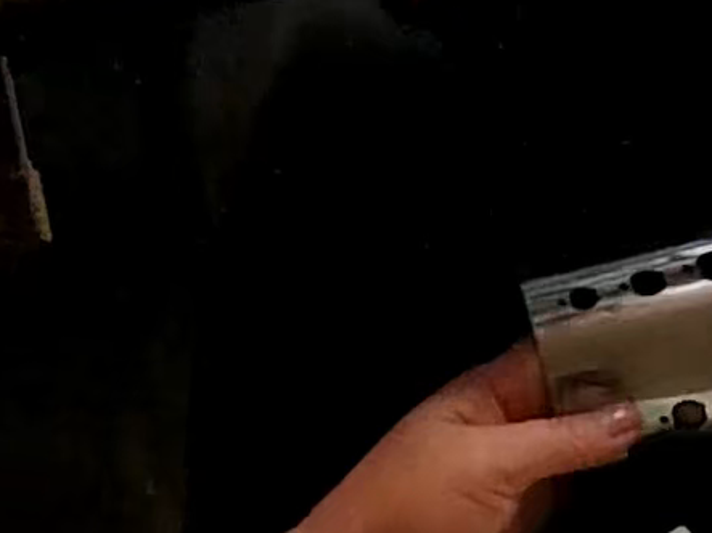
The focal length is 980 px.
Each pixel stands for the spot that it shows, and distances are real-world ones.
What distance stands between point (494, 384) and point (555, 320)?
0.114 ft

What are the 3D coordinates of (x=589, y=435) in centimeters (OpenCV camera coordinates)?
(8.5, 6.2, 35.9)

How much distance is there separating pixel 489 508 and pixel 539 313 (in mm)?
85

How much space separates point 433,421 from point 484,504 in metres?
0.040

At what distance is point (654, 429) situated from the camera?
1.231ft

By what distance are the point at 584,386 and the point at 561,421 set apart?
2.2 centimetres

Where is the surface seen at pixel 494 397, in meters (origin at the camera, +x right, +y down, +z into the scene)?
(0.053, 0.050, 0.378)

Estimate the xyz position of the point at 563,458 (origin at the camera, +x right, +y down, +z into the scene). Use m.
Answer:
(0.074, 0.069, 0.353)

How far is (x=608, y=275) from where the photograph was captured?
0.395m

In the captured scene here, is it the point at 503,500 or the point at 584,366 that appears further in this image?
the point at 584,366

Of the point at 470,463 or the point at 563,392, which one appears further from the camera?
the point at 563,392

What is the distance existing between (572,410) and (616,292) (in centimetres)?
5.0

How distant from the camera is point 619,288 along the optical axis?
0.390 metres

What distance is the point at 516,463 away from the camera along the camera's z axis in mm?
346

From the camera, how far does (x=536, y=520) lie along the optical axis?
1.302 ft

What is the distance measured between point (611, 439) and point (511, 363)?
50 millimetres

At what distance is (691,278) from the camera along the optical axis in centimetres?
38.6

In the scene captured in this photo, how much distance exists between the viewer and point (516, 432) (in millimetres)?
359

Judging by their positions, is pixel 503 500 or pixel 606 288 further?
pixel 606 288

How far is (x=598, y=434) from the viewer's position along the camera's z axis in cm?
35.9

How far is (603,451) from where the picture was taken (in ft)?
1.171
